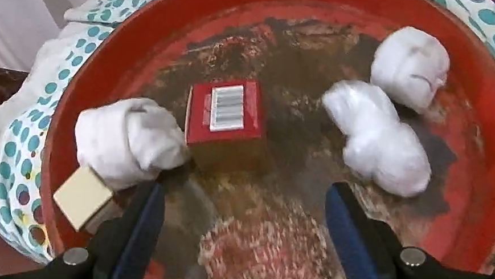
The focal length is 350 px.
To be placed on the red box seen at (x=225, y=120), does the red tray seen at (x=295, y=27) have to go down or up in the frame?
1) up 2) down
2
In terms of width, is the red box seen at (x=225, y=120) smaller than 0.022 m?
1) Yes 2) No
2
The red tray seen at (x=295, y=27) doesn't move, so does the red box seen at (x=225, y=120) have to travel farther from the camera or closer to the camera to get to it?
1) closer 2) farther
2
